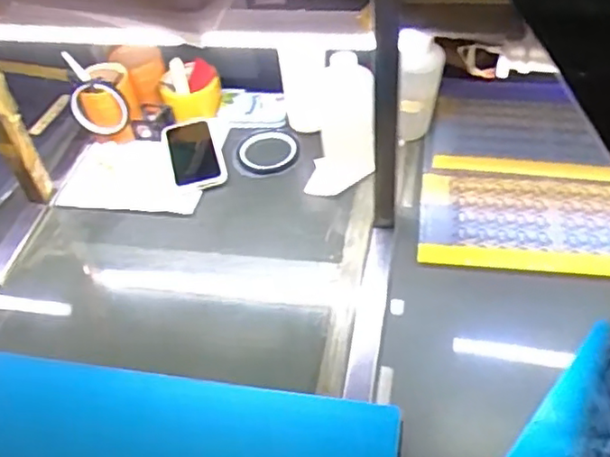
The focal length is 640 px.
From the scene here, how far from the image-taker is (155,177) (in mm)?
945

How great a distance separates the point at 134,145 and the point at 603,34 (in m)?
0.704

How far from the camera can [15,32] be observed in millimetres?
772

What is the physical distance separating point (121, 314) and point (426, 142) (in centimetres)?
59.5

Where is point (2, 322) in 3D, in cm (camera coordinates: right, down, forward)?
(-54.5, 16.9, 115.1)

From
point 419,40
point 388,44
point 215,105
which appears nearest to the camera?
point 388,44

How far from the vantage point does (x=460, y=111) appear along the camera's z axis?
3.208ft

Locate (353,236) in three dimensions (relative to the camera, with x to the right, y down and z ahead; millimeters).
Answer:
(64, 11, 847)

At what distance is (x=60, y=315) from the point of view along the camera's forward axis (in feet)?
3.719

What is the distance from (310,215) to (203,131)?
0.850 ft

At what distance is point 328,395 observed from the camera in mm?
696

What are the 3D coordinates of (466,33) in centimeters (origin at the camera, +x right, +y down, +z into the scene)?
(15.9, -19.2, 62.9)

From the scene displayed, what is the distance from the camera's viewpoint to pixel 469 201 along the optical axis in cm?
87.0

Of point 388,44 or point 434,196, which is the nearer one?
point 388,44

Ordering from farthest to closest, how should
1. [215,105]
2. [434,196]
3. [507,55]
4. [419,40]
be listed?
[215,105] → [434,196] → [419,40] → [507,55]

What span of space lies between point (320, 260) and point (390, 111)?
20.7cm

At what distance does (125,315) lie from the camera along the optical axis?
1.115m

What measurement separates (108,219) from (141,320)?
26.9 centimetres

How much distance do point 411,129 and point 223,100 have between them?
307mm

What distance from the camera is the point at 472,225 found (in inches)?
33.08

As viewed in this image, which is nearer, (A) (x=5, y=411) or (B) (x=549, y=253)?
(A) (x=5, y=411)

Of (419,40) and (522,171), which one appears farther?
(522,171)

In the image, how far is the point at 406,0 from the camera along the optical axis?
0.658 m
